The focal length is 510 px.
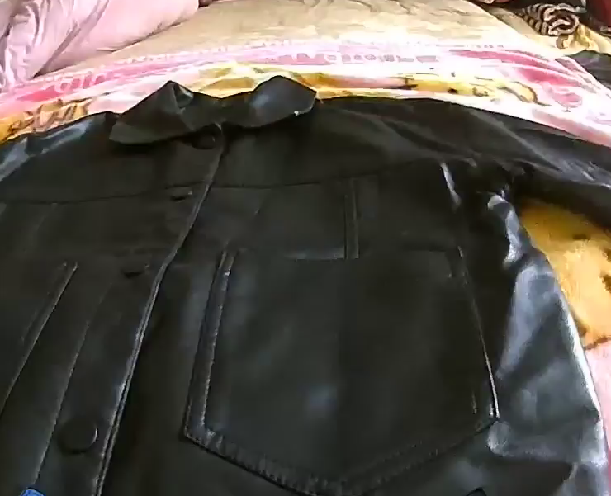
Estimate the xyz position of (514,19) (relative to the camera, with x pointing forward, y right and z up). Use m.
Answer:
(1.474, 0.700, 0.791)

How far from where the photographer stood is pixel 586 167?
36.1cm

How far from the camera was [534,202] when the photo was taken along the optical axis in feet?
1.07

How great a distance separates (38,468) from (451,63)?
29.64 inches

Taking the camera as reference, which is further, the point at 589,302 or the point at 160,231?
the point at 160,231

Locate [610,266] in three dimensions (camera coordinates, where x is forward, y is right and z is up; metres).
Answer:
(0.280, 0.193, -0.002)

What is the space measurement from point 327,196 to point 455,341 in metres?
0.17

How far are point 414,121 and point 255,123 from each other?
144 millimetres

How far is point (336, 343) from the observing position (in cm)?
23.4

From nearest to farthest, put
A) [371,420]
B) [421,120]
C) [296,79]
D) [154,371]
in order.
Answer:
[371,420] → [154,371] → [421,120] → [296,79]

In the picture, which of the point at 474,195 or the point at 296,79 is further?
the point at 296,79

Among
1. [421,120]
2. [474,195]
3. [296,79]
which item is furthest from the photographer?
[296,79]

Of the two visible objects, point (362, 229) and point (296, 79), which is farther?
point (296, 79)

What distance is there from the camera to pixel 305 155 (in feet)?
1.37

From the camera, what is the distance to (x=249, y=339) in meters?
0.24

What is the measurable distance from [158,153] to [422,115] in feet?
0.79

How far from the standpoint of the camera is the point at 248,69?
69.1cm

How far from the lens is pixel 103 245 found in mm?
325

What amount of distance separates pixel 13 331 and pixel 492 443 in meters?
0.24

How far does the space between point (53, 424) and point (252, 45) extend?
87.3cm

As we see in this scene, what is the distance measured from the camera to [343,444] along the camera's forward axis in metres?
0.19

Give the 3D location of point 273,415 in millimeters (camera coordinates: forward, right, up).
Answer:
(200, -13, -69)

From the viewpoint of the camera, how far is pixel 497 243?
268 mm
